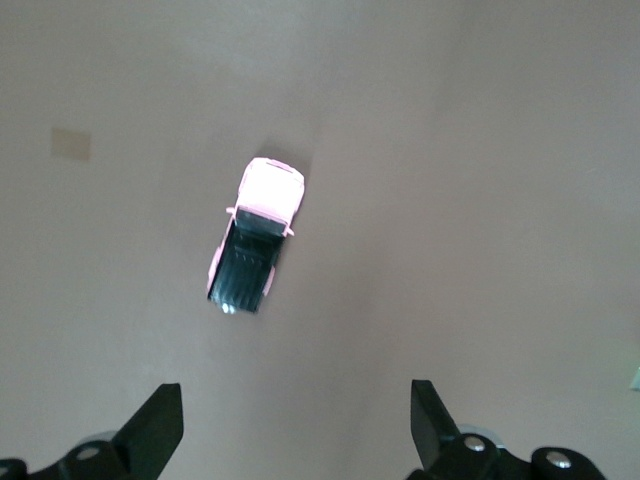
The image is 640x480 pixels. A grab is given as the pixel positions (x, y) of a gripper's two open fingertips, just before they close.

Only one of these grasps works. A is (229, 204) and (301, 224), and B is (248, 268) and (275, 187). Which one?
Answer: A

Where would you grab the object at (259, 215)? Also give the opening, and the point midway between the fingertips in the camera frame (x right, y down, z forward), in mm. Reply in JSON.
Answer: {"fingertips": [[218, 222], [298, 246]], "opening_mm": 73, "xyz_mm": [-57, -8, 344]}

